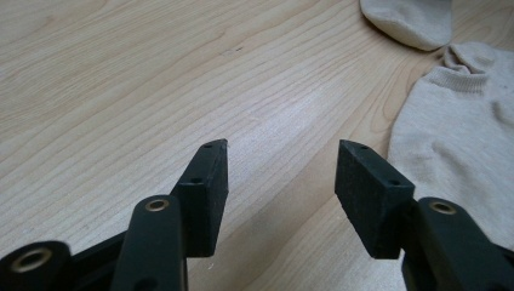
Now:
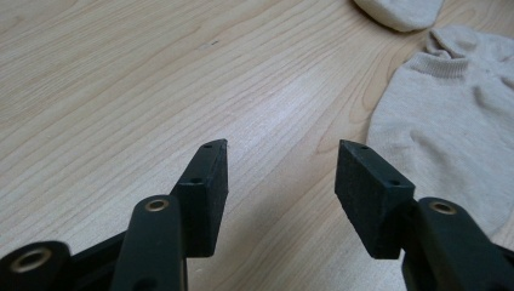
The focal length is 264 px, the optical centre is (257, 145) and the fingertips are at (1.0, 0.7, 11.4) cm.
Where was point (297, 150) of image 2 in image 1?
[320, 157]
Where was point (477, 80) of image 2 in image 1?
[495, 96]
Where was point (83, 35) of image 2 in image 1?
[111, 37]
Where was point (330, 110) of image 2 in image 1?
[352, 119]
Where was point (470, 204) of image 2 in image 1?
[491, 216]
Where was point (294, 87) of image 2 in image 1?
[316, 95]
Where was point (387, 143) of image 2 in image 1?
[409, 154]
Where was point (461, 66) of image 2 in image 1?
[480, 81]
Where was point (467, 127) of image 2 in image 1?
[486, 141]
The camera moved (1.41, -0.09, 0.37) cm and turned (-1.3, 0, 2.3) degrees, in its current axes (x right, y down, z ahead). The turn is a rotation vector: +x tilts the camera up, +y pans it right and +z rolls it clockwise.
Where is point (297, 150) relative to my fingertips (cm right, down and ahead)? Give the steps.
In image 1: (320, 157)
Lens distortion: small
Corrected for the turn = (320, 157) rotated by (1.3, 0, -2.3) degrees = (320, 148)
Shift in x = 320 - 297 = 23 px
Pixels from centre = 320 - 257 = 63 px
Depth = (focal length * move right - pixels from centre * move ahead) / shift = (264 * 1.41 - 63 * 0.37) / 23 = (372.24 - 23.31) / 23 = 348.93 / 23 = 15.2 cm
Right of the camera = (x - centre x) * depth / focal length = (297 - 257) * 15.2 / 264 = 2.3 cm
Down from the camera = (y - centre y) * depth / focal length = (150 - 145) * 15.2 / 264 = 0.3 cm
Offset = (right, down, depth) - fingertips = (2.3, 0.3, 15.2) - (1.0, 0.7, 11.4) = (1.3, -0.4, 3.8) cm
Between the fingers? no
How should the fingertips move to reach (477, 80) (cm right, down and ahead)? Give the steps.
In image 1: (495, 96)
Lens distortion: small
Corrected for the turn = (495, 96) rotated by (1.3, 0, -2.3) degrees = (494, 80)
Shift in x = 494 - 477 = 17 px
Pixels from centre = 494 - 257 = 237 px
Depth = (focal length * move right - pixels from centre * move ahead) / shift = (264 * 1.41 - 237 * 0.37) / 17 = (372.24 - 87.69) / 17 = 284.55 / 17 = 16.7 cm
Right of the camera ≈ 14.1 cm
Down from the camera ≈ -4.2 cm
Offset = (right, down, depth) - fingertips = (14.1, -4.2, 16.7) - (1.0, 0.7, 11.4) = (13.1, -4.9, 5.3) cm
Between the fingers? no
